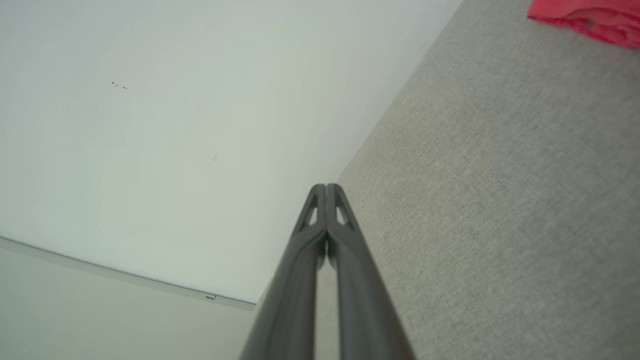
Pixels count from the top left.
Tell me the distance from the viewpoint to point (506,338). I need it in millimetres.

138 millimetres.

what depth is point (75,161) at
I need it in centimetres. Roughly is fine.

About 65 centimetres from the camera.

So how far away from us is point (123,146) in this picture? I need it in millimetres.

671 millimetres.

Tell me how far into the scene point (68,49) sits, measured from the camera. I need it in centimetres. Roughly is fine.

Roughly 54 centimetres from the viewpoint.

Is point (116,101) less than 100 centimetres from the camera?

yes

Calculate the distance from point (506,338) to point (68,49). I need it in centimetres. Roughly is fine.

Looks like 85 centimetres.

